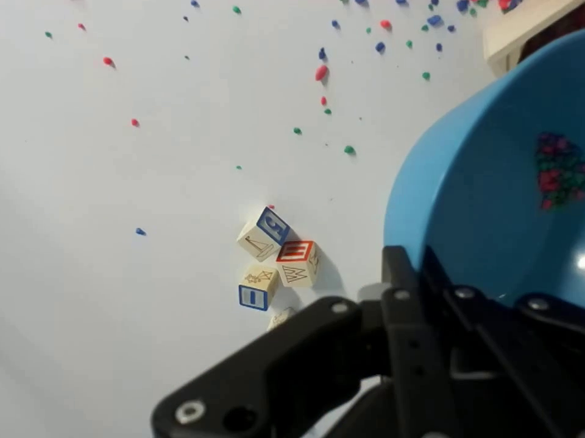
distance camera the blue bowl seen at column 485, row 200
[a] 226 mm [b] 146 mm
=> [a]
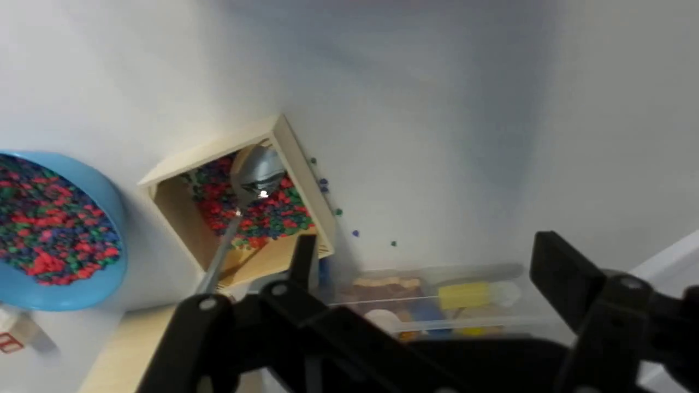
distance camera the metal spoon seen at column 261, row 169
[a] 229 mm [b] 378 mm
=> [b]
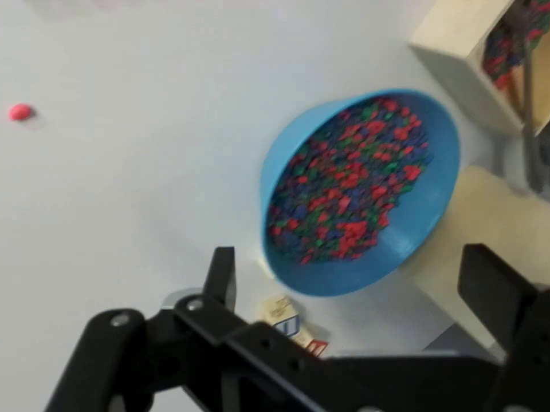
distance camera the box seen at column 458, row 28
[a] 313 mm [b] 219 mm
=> [a]
